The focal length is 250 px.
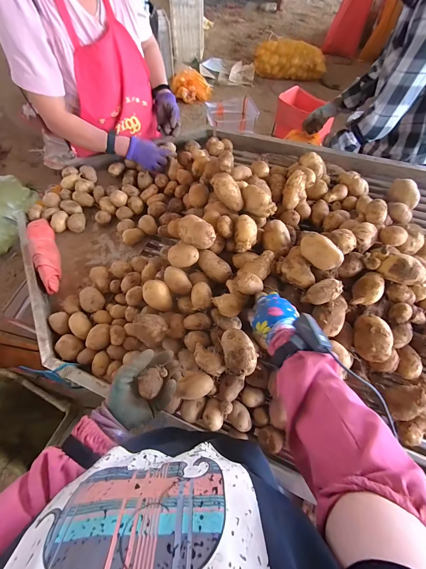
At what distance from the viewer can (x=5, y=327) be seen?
4.961 ft

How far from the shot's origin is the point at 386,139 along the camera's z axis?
1048mm

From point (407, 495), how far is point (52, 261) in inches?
34.60

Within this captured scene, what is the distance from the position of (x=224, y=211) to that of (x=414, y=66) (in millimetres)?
693

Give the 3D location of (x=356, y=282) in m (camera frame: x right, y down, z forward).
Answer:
(0.345, -0.004, 0.612)

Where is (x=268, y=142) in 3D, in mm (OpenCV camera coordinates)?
(215, -548, 979)

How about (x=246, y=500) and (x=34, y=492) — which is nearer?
(x=246, y=500)

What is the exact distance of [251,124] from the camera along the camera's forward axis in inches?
61.02

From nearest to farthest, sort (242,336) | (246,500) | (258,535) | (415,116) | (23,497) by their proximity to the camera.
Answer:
(258,535) → (246,500) → (23,497) → (242,336) → (415,116)

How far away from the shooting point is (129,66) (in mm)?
799

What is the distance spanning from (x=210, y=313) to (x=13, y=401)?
2.684 ft

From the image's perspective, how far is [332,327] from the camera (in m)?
0.549

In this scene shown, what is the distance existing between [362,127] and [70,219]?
104.9cm

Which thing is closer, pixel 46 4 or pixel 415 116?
pixel 46 4

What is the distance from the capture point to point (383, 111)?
827mm

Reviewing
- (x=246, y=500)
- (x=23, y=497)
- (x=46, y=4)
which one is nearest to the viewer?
(x=246, y=500)

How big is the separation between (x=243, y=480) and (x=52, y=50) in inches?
41.21

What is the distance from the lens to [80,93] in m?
0.771

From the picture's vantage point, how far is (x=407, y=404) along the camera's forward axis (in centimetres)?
54.3

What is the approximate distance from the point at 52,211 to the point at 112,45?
20.88 inches

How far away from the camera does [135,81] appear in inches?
33.01

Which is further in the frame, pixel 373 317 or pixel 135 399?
pixel 373 317

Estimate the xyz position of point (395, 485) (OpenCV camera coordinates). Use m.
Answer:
(0.186, 0.205, 0.258)
